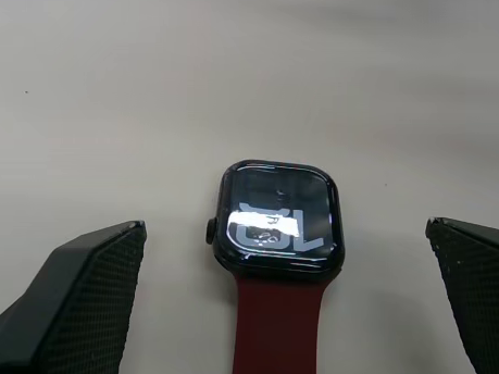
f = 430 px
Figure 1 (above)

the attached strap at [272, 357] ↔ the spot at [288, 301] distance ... 0.6 inches.
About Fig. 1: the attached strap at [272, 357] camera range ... 4.0 inches.
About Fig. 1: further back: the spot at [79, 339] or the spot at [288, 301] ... The spot at [288, 301].
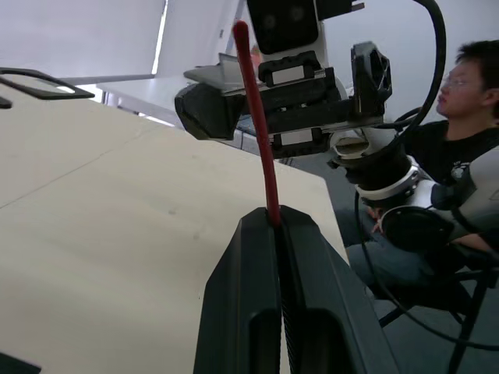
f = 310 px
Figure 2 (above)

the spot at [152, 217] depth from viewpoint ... 14.8 inches.
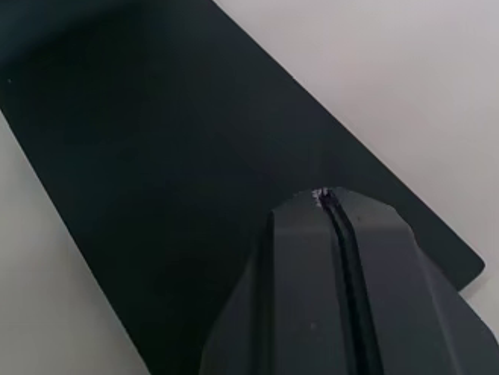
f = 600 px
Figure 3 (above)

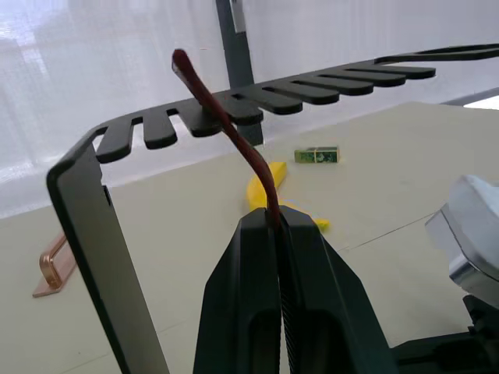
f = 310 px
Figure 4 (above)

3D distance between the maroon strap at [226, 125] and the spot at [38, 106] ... 27.3 inches.
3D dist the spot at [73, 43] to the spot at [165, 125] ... 25.8 inches.
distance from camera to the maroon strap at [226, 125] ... 2.7 inches.
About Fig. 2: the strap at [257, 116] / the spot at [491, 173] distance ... 12.8 inches.
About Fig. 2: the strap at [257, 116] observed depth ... 3.1 inches.
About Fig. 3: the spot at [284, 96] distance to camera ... 5.2 inches.
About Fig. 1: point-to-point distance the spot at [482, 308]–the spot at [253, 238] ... 2.1 inches.
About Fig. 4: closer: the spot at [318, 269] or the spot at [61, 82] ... The spot at [318, 269].
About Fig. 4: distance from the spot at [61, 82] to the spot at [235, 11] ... 15.2 inches.
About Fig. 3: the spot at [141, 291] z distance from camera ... 4.1 inches.
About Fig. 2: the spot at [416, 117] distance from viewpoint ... 8.8 inches.
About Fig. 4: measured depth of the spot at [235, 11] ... 25.8 inches.
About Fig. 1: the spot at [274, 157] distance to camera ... 5.7 inches.
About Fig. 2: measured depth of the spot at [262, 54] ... 7.4 inches.
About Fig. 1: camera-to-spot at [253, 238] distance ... 4.3 inches.
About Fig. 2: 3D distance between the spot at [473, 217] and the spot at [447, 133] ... 30.2 inches.
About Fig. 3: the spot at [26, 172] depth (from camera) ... 4.8 inches.
